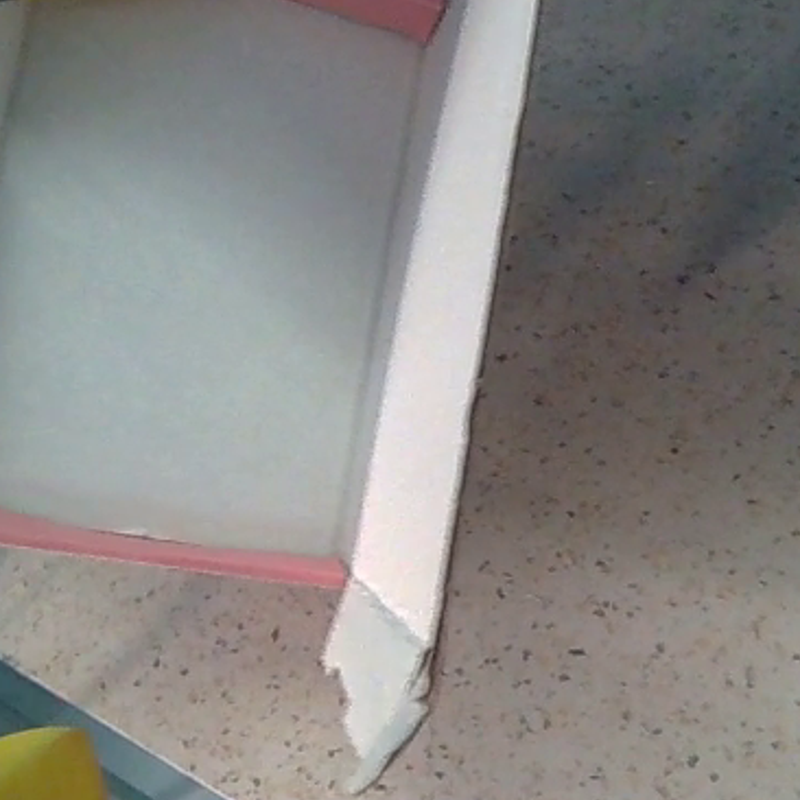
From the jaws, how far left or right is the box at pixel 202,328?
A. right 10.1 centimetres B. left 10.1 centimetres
B

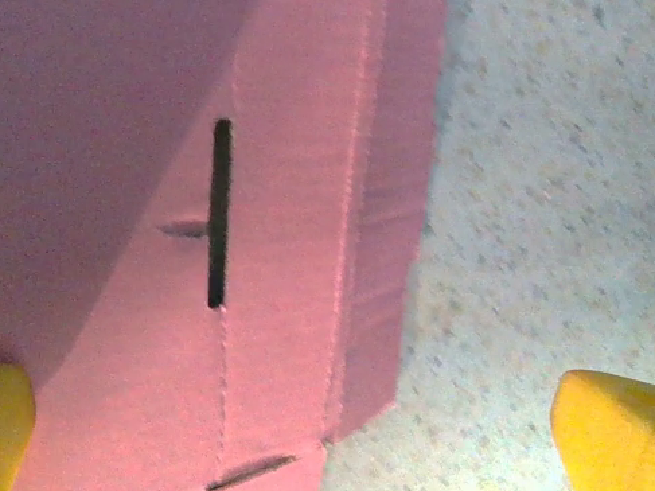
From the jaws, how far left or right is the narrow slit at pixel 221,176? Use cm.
left 1.4 centimetres

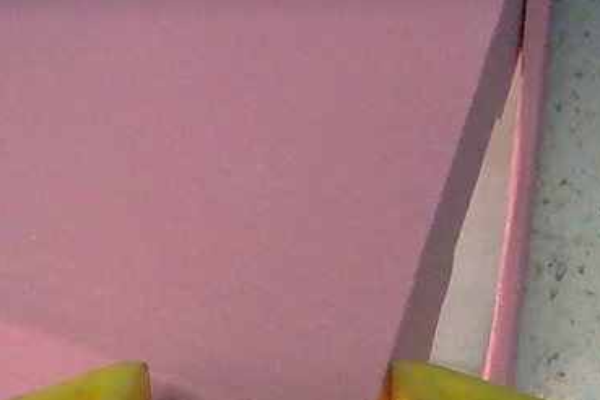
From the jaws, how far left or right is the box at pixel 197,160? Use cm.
left 1.4 centimetres

